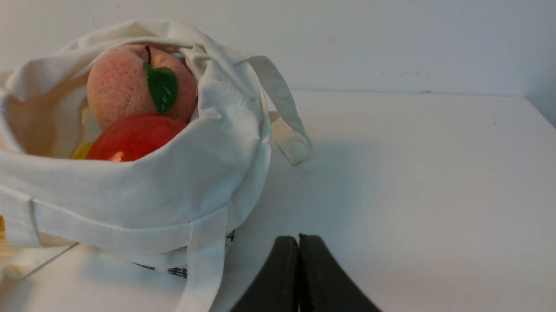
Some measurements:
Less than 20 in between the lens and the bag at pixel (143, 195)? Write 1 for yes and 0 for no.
1
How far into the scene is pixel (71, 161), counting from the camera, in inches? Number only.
8.4
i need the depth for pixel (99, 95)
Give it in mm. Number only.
268
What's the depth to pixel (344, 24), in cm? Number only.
51.9
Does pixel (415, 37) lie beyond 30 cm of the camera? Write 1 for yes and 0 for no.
1
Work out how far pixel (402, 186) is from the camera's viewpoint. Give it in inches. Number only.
15.5
